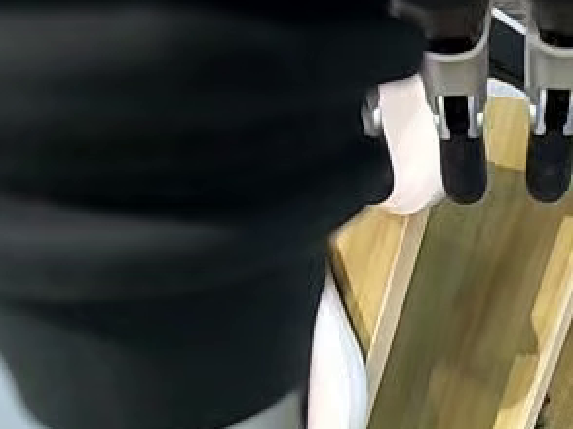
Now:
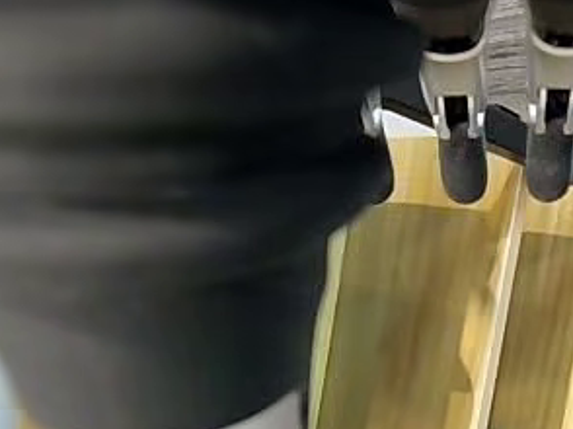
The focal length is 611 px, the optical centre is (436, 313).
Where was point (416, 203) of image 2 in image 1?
[508, 167]
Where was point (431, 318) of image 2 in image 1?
[504, 283]
